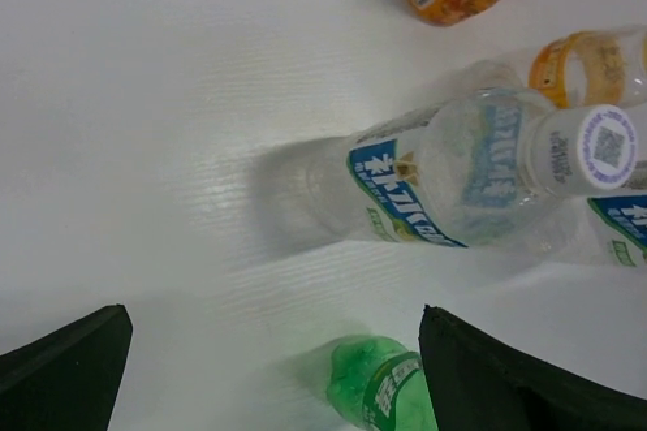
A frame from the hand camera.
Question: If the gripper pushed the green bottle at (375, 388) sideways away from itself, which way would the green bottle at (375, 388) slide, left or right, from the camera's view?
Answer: Right

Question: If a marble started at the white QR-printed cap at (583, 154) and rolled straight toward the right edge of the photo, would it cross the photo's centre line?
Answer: No

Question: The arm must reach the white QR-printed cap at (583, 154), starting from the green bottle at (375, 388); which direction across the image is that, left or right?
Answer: Right

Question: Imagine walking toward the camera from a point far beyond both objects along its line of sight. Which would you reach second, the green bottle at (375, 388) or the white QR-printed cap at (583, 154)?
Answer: The white QR-printed cap

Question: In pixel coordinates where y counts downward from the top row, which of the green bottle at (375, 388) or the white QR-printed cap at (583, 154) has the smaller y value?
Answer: The white QR-printed cap

